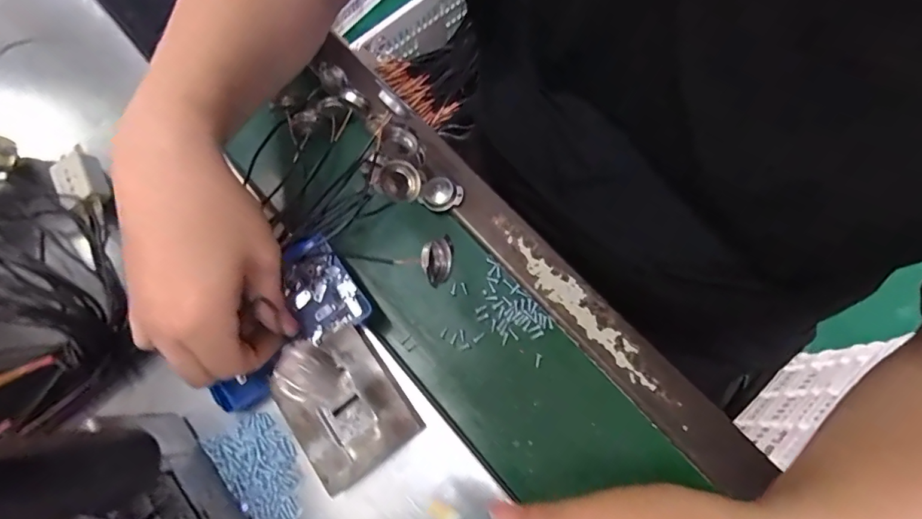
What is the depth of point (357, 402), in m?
0.282
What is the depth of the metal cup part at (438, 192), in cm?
36.9
